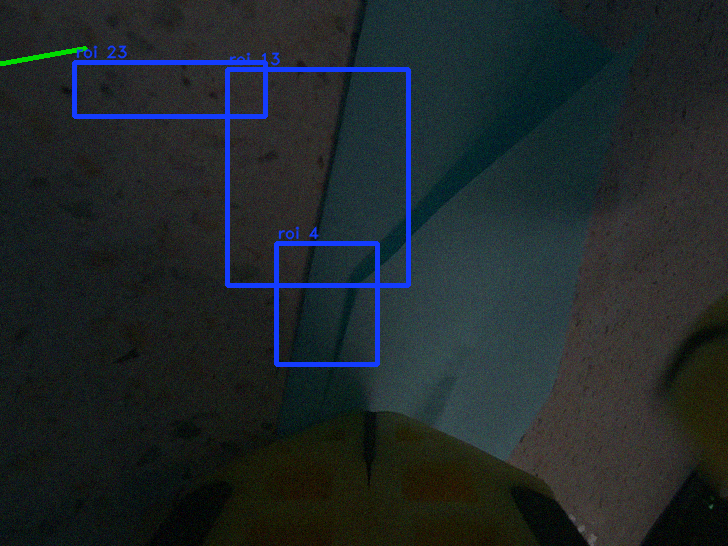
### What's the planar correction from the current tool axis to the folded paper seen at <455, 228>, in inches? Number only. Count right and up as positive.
0.7, 1.5

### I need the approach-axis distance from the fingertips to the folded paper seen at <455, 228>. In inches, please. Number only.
0.9

